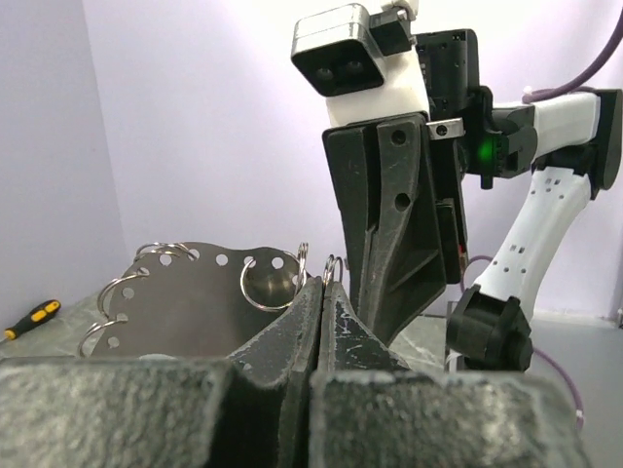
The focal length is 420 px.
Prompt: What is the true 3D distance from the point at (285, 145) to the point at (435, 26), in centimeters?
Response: 32.3

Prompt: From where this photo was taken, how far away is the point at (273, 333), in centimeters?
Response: 9.5

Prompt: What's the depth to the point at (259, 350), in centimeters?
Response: 8.4

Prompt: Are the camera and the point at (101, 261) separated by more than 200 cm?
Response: no

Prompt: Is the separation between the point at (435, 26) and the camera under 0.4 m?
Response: no

